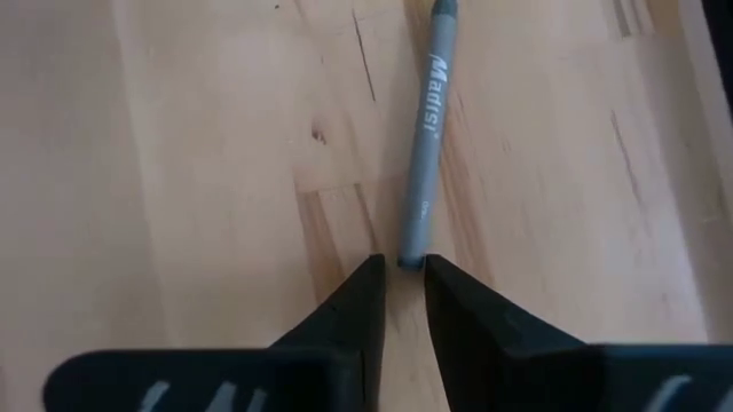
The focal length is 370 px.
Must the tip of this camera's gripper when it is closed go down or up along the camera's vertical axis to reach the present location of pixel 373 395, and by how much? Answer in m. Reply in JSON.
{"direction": "down", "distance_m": 0.021}

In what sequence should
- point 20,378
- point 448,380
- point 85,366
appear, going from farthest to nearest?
point 20,378 → point 448,380 → point 85,366

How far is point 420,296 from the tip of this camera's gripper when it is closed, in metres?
0.009

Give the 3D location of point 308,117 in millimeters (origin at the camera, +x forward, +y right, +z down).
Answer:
(112, -20, -27)

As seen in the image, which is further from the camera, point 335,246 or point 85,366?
point 335,246

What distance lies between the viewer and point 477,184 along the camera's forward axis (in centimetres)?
11.3

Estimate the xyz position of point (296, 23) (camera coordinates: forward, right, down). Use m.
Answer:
(0.113, -0.024, -0.056)

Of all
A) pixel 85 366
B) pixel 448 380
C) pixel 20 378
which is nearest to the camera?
pixel 85 366

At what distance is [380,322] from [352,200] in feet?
0.126

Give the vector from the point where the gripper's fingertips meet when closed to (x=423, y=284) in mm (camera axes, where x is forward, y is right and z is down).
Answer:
(2, 4, 5)

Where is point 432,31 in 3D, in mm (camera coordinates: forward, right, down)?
(112, 18, -53)

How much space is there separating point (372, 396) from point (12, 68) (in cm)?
13.6

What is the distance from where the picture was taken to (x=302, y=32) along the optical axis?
11.3cm

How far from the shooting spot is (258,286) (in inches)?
4.28

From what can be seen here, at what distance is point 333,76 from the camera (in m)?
0.113

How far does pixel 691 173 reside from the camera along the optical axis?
11.7 centimetres

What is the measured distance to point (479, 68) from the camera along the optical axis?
11.5 cm

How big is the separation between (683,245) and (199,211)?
0.149 metres

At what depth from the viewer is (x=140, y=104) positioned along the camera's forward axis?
0.358ft

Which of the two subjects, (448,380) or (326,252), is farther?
(326,252)

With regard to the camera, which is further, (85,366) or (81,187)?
(81,187)

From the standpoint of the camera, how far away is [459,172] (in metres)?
0.113

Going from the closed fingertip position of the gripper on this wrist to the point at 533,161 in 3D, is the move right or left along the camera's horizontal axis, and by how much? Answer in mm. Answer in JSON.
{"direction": "right", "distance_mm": 39}

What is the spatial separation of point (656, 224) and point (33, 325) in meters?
0.188

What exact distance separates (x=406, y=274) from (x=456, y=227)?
21mm

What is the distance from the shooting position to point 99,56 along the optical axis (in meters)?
0.109

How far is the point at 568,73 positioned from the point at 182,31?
0.392 ft
